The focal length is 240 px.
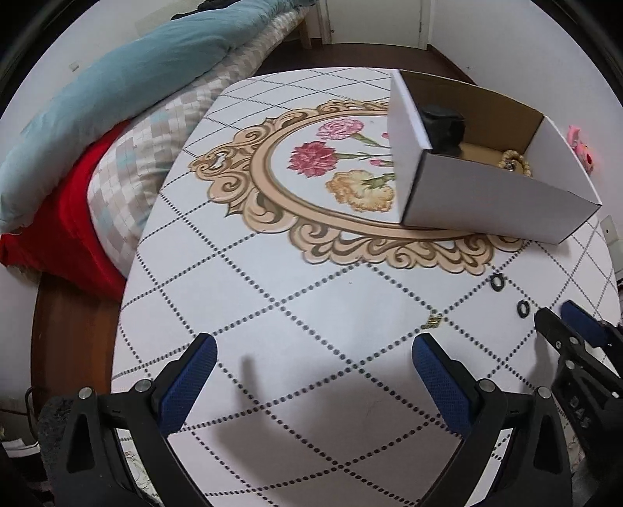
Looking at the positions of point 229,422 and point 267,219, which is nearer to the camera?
point 229,422

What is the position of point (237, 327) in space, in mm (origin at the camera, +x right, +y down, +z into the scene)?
(-49, 41, 146)

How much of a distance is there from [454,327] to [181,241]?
215 mm

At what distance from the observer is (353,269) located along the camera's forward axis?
0.501 ft

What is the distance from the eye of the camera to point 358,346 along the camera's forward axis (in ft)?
0.44

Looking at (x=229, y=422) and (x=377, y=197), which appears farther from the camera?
(x=377, y=197)

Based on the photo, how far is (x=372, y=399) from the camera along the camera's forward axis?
0.395 feet

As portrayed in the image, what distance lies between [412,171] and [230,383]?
16.8 centimetres

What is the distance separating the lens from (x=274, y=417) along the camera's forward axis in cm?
12.3

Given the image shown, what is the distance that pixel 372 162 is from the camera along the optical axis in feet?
0.61

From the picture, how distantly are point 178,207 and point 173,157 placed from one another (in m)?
0.14

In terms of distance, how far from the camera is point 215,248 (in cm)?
17.2

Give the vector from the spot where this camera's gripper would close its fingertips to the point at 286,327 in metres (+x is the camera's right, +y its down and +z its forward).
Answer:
(-0.016, 0.004, 0.013)

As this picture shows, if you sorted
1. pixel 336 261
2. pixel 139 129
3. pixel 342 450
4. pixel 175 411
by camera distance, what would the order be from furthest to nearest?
pixel 139 129
pixel 336 261
pixel 342 450
pixel 175 411

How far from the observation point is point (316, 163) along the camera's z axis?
0.633ft

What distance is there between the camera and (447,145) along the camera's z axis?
16.9 cm

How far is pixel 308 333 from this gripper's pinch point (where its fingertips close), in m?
0.01

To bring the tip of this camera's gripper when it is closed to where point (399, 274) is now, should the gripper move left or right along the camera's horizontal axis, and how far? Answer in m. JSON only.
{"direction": "right", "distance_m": 0.056}

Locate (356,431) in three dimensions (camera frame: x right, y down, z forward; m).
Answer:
(0.025, 0.098, 0.114)

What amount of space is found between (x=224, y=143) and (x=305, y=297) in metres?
0.19

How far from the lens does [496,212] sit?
4.87 inches

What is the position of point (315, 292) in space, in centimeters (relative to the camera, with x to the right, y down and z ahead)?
(0.1, 1.7, 15.0)

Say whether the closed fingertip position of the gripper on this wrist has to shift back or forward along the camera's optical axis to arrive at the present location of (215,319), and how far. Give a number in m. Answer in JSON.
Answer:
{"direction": "forward", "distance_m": 0.019}

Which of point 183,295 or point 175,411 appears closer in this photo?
point 175,411

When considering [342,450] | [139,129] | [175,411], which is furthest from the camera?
[139,129]

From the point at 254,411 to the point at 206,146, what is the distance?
26.0 centimetres

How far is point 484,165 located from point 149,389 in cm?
17.8
